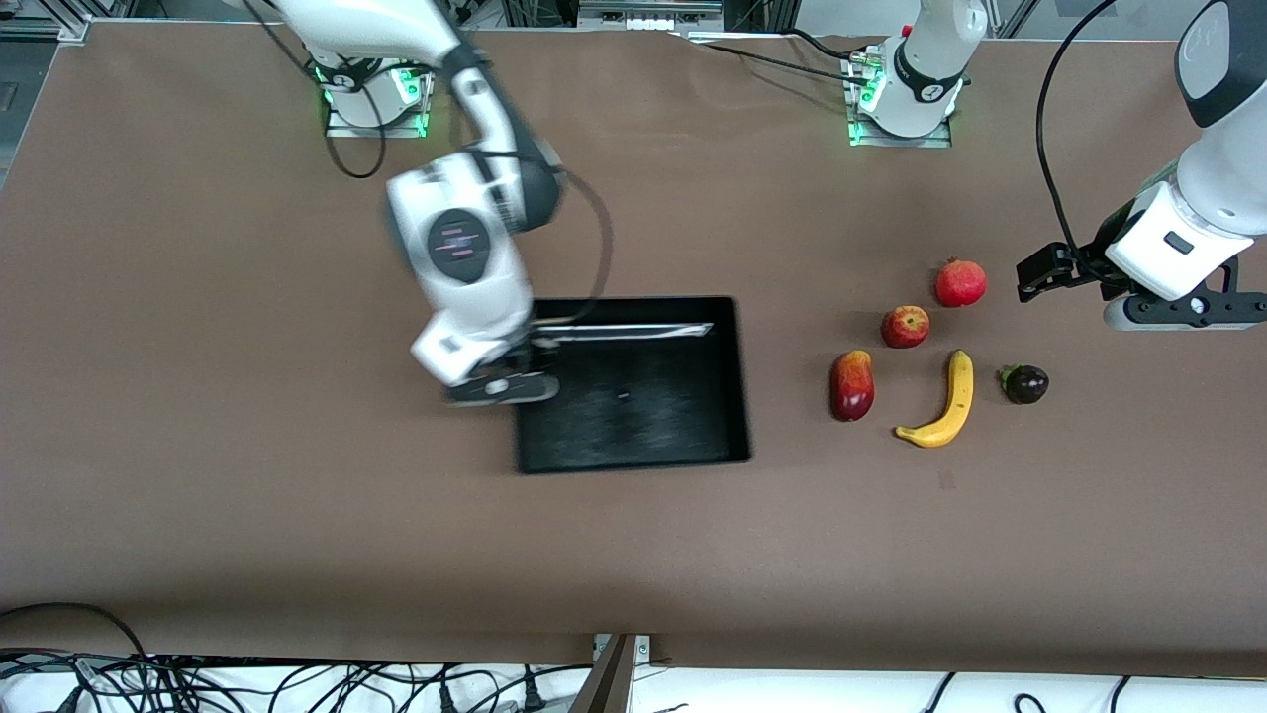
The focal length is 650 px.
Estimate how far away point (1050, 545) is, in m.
1.01
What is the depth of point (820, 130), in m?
1.26
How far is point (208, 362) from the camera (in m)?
1.11
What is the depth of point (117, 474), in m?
1.05
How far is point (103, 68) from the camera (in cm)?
130.4
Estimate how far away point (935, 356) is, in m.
1.11
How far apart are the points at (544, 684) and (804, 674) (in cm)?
38.5
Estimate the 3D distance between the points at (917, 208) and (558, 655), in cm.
99.6
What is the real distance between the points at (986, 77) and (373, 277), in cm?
126.1
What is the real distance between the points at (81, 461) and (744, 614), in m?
1.09
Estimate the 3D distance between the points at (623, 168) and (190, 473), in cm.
90.5
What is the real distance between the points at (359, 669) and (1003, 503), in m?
1.03
